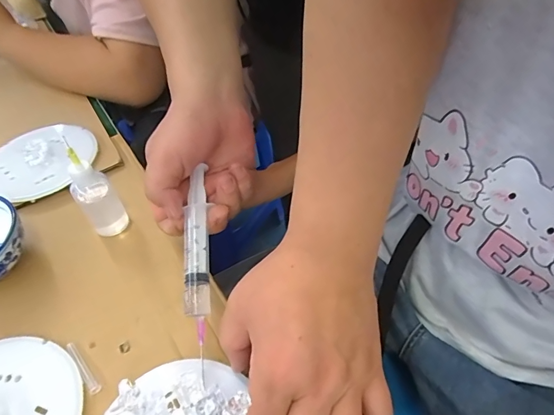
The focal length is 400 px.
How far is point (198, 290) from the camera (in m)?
0.323
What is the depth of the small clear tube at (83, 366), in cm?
31.9
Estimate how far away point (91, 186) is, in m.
0.363
